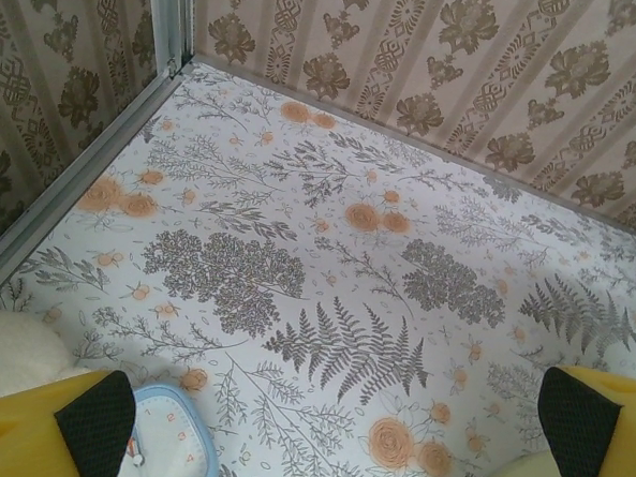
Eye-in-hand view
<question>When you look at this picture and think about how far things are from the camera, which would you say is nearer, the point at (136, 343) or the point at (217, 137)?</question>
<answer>the point at (136, 343)</answer>
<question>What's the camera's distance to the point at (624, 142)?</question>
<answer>52.7 cm</answer>
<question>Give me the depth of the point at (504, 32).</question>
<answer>47.3 cm</answer>
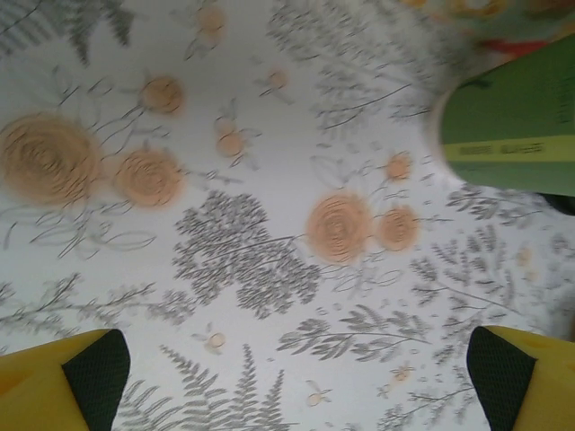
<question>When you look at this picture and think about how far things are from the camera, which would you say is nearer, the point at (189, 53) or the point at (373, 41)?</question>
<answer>the point at (189, 53)</answer>
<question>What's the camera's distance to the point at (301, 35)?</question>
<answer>18.6 cm</answer>
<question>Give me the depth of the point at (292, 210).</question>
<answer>19.4 cm</answer>
